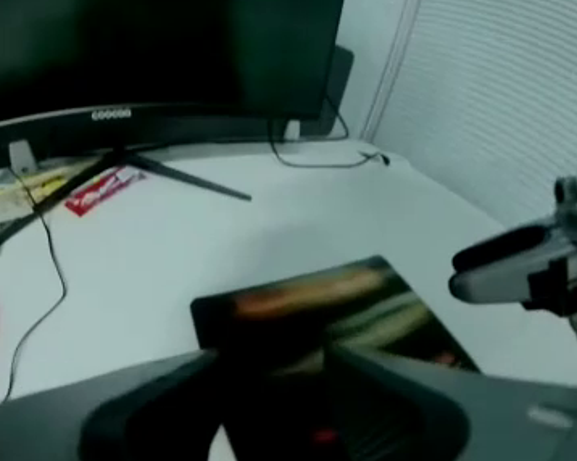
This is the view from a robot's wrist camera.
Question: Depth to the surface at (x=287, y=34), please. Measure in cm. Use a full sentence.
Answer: The distance from the camera to the surface at (x=287, y=34) comes out to 26.8 cm.

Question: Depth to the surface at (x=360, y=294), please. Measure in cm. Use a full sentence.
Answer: The distance from the camera to the surface at (x=360, y=294) comes out to 24.3 cm.

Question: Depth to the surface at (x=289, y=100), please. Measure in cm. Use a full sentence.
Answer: The distance from the camera to the surface at (x=289, y=100) comes out to 33.1 cm.

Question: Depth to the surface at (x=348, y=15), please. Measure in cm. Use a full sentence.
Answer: The distance from the camera to the surface at (x=348, y=15) comes out to 46.2 cm.

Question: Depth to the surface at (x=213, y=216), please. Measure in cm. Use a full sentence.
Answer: The distance from the camera to the surface at (x=213, y=216) comes out to 28.6 cm.

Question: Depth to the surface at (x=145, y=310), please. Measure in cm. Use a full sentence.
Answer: The distance from the camera to the surface at (x=145, y=310) comes out to 17.1 cm.

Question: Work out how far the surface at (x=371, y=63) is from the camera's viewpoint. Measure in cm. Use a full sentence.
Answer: Seen from the camera, the surface at (x=371, y=63) lies at a depth of 60.1 cm.

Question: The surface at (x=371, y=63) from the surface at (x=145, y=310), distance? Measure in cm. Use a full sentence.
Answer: In the real scene, the surface at (x=371, y=63) and the surface at (x=145, y=310) are separated by 77.3 cm, point to point.

